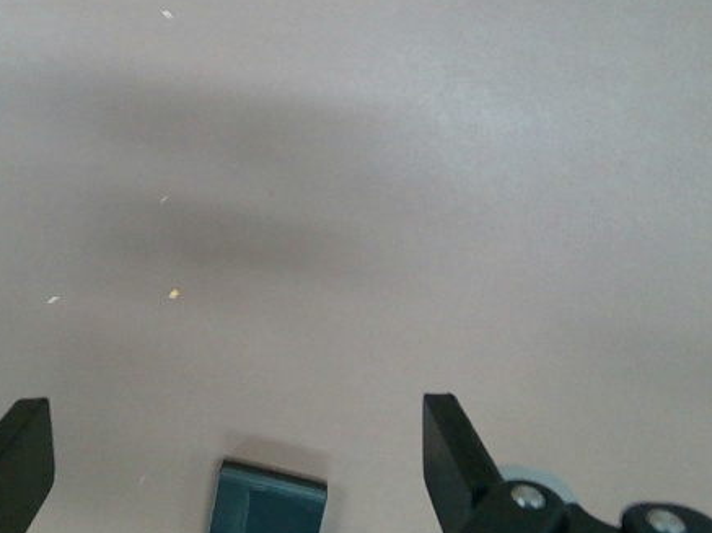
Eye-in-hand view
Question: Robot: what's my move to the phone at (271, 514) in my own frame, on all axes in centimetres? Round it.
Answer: 1 cm right, then 19 cm down, then 22 cm forward

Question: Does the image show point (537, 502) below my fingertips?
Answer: yes

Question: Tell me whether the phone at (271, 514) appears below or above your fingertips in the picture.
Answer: below

